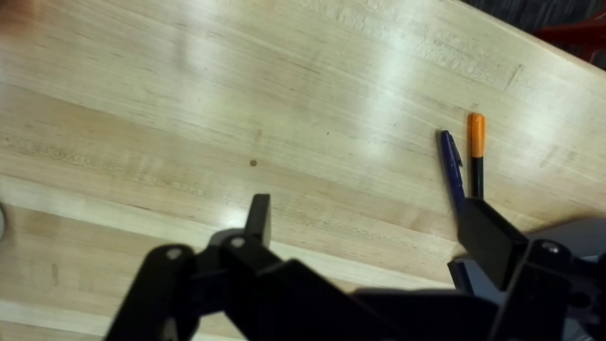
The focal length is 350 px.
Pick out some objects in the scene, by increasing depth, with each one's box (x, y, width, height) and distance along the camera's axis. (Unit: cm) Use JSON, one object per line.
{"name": "orange and black marker", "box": [470, 113, 15, 86], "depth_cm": 32.1}
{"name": "blue pen", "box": [440, 130, 25, 87], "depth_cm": 32.7}
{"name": "red chair", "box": [535, 10, 71, 53], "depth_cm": 116.6}

